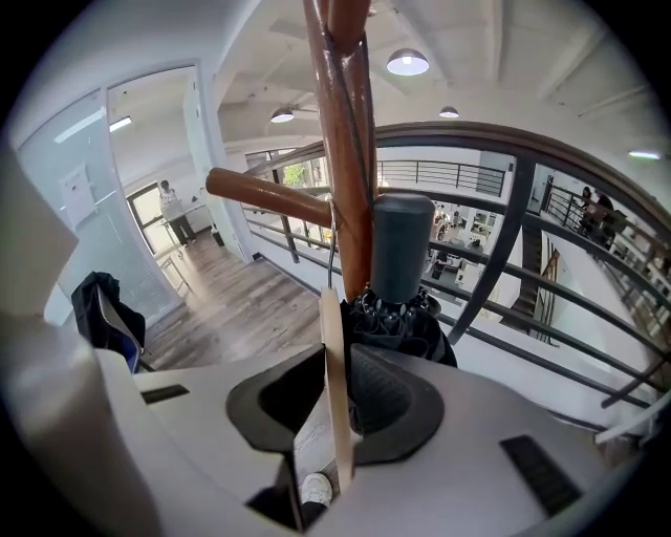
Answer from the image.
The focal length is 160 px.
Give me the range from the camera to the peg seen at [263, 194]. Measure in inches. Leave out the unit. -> 4.1
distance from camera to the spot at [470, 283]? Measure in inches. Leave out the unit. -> 142.0
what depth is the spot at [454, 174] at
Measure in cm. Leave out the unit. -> 418.0
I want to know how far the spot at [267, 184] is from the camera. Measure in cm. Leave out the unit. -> 10.3
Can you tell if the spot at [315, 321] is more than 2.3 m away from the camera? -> Nope
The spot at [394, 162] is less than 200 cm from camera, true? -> Nope
